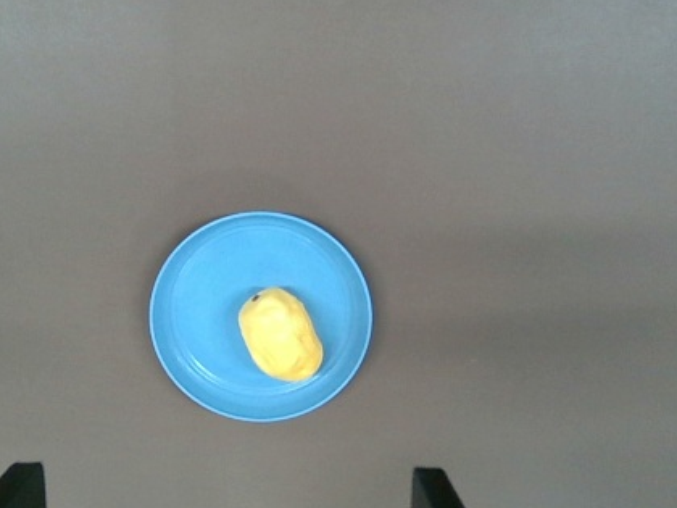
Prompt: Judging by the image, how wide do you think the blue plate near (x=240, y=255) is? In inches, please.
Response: My estimate is 7.8 inches.

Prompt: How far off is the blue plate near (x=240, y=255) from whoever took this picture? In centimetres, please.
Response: Roughly 55.5 centimetres from the viewpoint.

